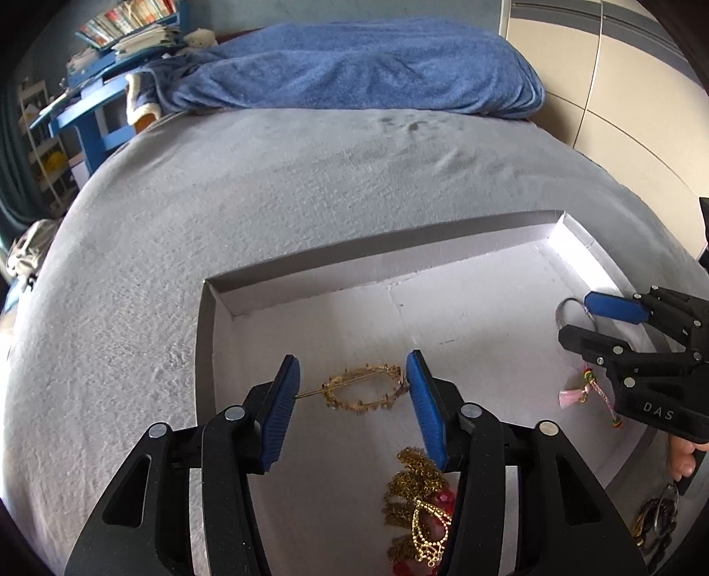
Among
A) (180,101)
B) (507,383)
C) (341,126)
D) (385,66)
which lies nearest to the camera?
(507,383)

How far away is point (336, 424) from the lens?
119 mm

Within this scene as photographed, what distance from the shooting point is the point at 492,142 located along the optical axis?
45.0 centimetres

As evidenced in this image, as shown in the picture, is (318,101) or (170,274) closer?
(170,274)

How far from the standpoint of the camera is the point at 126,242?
20.6 centimetres

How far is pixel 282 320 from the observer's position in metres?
0.155

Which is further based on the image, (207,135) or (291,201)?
(207,135)

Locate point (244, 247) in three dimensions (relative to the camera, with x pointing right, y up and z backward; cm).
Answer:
(-8.8, 3.7, -20.5)

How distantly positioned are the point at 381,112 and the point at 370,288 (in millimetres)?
583

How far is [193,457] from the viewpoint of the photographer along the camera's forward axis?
58 millimetres

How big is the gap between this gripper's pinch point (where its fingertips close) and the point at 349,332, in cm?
2.5

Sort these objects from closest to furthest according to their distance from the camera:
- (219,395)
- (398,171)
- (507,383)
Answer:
(219,395), (507,383), (398,171)

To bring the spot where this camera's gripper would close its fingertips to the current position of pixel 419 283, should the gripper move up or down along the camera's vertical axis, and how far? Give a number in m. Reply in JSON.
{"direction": "up", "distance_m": 0.041}

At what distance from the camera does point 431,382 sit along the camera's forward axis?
0.088m

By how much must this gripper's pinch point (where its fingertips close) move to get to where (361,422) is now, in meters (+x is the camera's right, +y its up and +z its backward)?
(0.004, -0.027, 0.011)

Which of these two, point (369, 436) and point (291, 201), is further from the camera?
point (291, 201)

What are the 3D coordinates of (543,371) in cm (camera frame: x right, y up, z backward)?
(11.8, -4.9, -13.5)

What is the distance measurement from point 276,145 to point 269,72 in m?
0.472

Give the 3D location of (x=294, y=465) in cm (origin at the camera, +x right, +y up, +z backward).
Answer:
(-2.7, -7.8, -10.4)

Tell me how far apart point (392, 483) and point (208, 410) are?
8.6 centimetres

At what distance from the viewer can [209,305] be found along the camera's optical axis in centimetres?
12.7

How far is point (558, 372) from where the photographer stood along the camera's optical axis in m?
0.133

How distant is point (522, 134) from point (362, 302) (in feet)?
2.579

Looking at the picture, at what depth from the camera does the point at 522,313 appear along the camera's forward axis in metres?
0.163

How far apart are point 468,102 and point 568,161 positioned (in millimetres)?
352

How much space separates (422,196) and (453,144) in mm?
228

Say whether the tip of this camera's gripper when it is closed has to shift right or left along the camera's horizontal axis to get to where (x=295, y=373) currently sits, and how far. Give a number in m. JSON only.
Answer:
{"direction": "left", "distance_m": 0.023}
